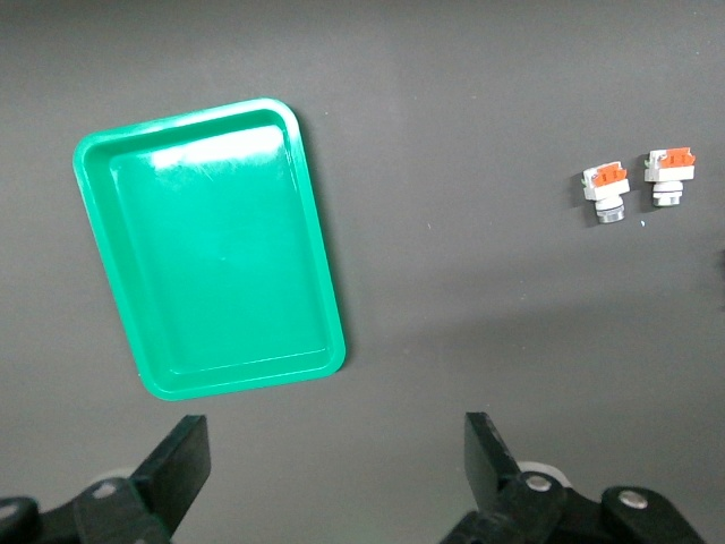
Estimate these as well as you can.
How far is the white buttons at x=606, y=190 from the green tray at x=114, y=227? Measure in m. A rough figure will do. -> 0.57 metres
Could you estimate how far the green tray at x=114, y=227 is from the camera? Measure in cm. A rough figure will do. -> 52 centimetres
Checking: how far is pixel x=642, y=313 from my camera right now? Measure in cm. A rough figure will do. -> 54 centimetres
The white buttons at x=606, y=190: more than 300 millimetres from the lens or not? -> Yes
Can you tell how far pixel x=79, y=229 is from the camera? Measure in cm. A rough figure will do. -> 54 centimetres
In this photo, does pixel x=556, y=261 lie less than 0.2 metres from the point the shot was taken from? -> No
